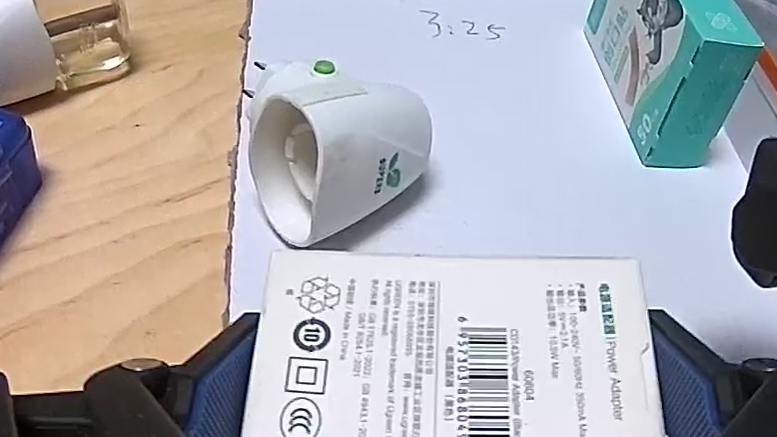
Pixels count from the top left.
Would the centre of the photo get closer to the teal carton @ (669,74) if the teal carton @ (669,74) were nudged slightly rightward?
Answer:
No.
If the robot grabbed at the view's centre and missed the teal carton @ (669,74), which way should the next attempt move, left or right?
Answer:
Right.
